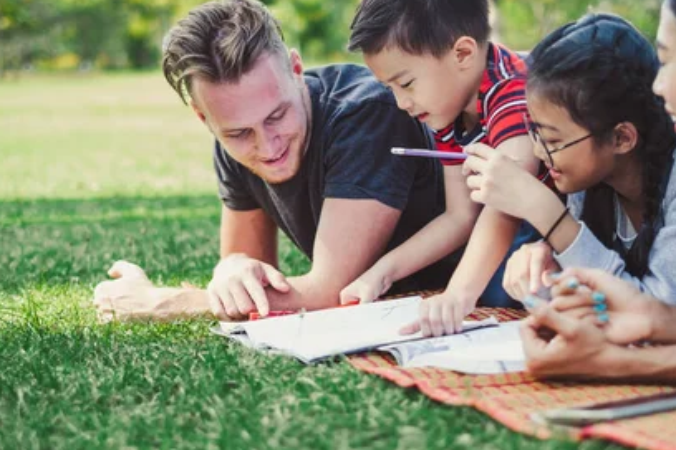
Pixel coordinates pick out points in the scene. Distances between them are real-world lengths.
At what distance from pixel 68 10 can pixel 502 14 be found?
32388 millimetres

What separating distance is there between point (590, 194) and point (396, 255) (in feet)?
2.20

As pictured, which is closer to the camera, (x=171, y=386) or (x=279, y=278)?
(x=171, y=386)

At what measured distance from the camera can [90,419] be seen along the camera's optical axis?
2.18 meters

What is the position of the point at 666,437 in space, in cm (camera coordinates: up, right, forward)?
(-41, 63, 178)

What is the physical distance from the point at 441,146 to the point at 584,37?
2.63ft

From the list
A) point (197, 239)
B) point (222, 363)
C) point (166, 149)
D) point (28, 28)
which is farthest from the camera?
point (28, 28)

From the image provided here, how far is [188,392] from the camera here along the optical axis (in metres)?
2.38

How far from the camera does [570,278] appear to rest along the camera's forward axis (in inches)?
89.1

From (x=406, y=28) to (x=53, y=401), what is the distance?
1.70 m

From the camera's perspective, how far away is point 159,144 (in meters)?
13.3

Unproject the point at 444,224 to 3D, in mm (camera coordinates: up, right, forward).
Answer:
(3, 372, 3245)

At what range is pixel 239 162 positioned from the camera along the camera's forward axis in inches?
139

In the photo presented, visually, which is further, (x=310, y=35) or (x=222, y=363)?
(x=310, y=35)

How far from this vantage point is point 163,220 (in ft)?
20.2

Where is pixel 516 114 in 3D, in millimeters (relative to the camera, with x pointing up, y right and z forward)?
(350, 565, 2949)

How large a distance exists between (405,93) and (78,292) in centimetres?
162

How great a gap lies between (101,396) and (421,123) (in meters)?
1.65

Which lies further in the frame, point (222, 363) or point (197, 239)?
point (197, 239)

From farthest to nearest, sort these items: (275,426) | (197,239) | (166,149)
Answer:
1. (166,149)
2. (197,239)
3. (275,426)

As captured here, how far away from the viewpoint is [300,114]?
328 cm

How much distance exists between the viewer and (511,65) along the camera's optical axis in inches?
128

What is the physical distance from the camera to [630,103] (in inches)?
106
